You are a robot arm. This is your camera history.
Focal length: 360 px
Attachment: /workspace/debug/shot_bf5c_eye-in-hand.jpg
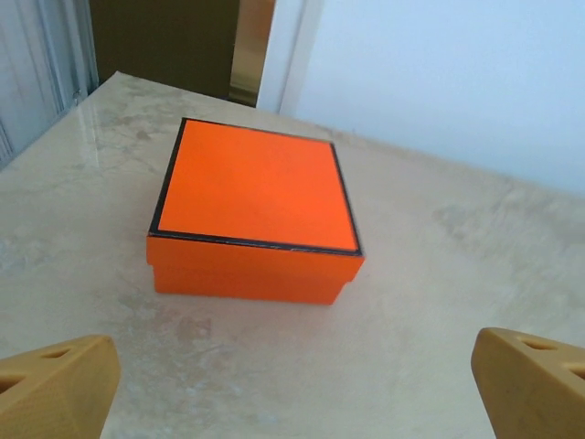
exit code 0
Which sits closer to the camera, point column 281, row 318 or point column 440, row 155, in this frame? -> Point column 281, row 318
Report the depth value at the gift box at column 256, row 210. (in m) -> Approx. 0.262 metres
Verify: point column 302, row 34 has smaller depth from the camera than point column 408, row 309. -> No
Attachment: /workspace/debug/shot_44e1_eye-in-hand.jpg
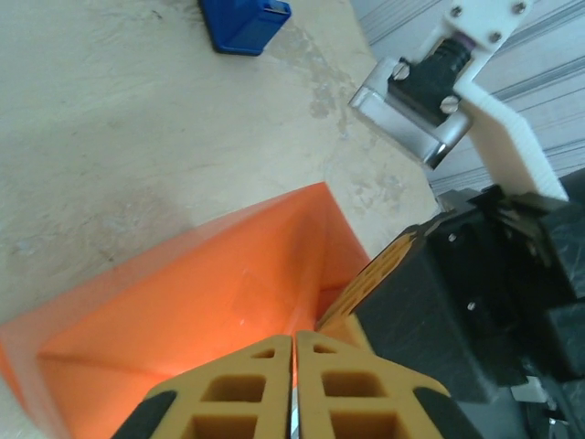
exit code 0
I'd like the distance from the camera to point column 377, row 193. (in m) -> Approx. 0.504 metres
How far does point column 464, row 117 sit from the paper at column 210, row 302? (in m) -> Approx. 0.110 metres
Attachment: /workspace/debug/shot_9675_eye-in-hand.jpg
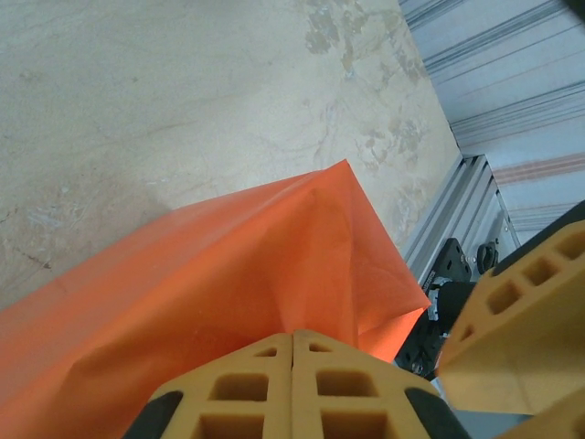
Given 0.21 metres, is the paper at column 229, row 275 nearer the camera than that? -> Yes
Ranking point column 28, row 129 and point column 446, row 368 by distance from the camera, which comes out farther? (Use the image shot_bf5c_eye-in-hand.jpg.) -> Point column 28, row 129
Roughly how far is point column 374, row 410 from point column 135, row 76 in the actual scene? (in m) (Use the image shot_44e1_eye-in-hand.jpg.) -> Approx. 0.308 metres
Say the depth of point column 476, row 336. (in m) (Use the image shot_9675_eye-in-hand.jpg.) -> Approx. 0.095 metres
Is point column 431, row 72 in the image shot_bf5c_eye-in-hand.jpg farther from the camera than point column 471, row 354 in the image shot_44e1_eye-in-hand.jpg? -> Yes
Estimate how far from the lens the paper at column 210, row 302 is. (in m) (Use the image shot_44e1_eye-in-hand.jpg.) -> Approx. 0.130 metres
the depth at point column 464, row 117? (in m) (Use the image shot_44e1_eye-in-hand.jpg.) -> Approx. 0.121 metres
